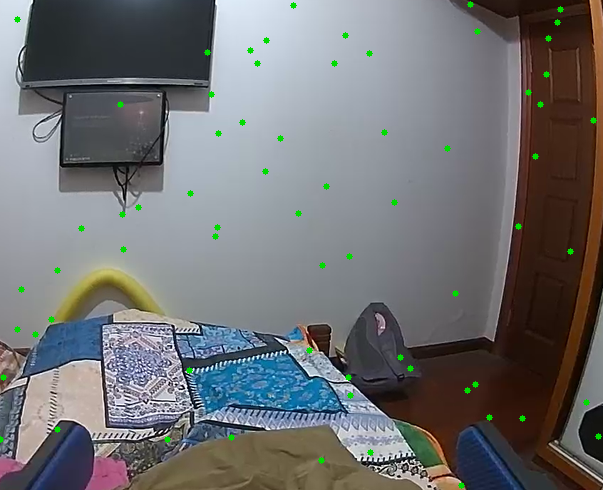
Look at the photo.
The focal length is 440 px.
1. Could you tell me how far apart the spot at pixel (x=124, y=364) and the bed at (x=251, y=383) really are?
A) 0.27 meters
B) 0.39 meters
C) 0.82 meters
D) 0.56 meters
A
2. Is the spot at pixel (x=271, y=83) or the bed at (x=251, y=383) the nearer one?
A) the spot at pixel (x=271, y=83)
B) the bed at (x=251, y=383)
B
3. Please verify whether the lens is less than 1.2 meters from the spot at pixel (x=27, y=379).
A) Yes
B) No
A
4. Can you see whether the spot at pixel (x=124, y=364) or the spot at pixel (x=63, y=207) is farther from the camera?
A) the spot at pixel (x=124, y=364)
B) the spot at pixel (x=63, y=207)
B
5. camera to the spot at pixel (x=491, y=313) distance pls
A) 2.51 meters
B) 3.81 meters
A
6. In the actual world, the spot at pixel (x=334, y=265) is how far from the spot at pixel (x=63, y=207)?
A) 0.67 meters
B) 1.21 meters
B
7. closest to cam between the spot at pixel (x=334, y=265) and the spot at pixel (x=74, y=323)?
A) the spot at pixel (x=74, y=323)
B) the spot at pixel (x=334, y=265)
A
